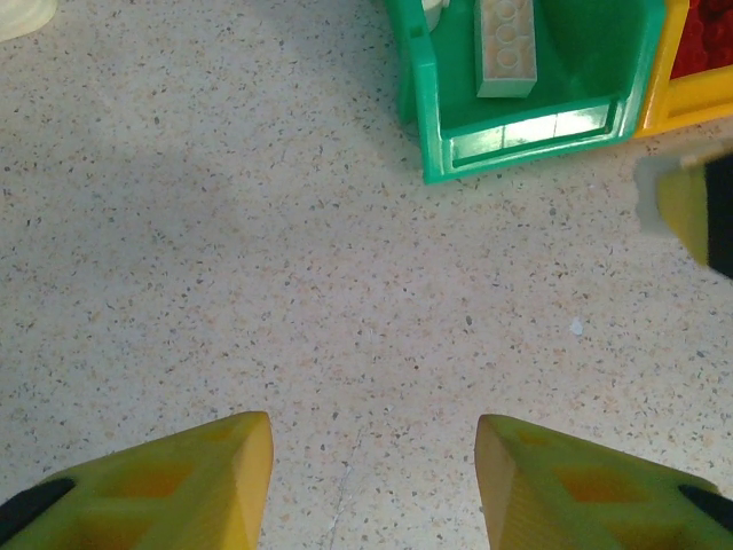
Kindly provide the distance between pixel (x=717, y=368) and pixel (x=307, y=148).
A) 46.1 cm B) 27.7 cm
B
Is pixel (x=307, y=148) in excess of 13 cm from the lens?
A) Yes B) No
A
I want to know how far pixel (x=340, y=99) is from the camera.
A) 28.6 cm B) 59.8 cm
A
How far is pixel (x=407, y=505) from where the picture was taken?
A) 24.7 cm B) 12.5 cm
A
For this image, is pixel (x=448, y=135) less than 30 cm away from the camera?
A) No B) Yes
B
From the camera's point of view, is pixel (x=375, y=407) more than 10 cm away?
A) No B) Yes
B
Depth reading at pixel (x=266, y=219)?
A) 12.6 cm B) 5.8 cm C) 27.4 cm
C
